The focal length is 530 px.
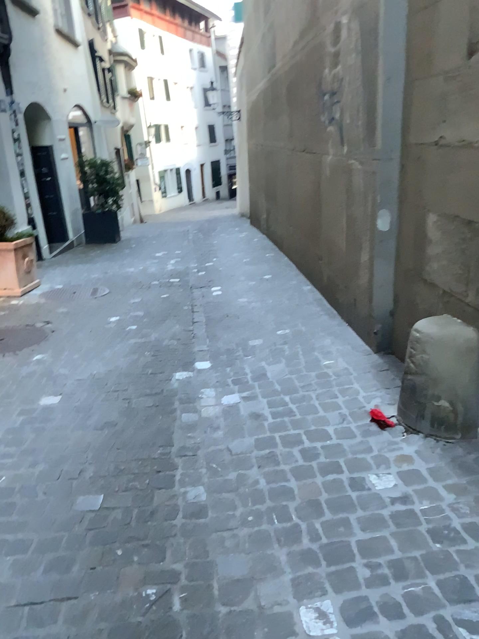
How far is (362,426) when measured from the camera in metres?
2.40

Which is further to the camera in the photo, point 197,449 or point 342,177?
point 342,177

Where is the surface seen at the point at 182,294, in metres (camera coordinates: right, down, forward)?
(-0.52, -0.17, 4.95)

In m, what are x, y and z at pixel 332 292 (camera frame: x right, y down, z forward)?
(0.77, -0.17, 4.39)

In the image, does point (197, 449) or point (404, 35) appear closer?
point (197, 449)

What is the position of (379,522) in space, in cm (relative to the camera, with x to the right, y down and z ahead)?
(48, 71, 179)

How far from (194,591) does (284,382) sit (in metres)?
1.49

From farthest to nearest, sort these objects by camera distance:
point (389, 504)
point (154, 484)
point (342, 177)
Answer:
point (342, 177) → point (154, 484) → point (389, 504)

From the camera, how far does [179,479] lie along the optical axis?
213 cm

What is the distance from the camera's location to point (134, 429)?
2.54 m

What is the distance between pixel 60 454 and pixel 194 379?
37.5 inches

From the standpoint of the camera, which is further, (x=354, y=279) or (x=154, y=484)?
(x=354, y=279)

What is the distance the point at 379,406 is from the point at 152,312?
2.44m

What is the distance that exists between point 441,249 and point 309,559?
5.14 feet

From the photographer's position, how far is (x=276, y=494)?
1986 mm

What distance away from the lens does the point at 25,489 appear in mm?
2086

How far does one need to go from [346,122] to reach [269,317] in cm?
150

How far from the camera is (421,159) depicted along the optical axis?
2656 mm

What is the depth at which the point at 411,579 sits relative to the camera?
155cm

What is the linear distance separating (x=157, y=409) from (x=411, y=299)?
1.49 m

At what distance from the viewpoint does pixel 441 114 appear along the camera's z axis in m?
2.41

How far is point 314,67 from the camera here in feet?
15.2

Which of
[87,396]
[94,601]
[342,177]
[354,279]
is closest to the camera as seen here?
[94,601]
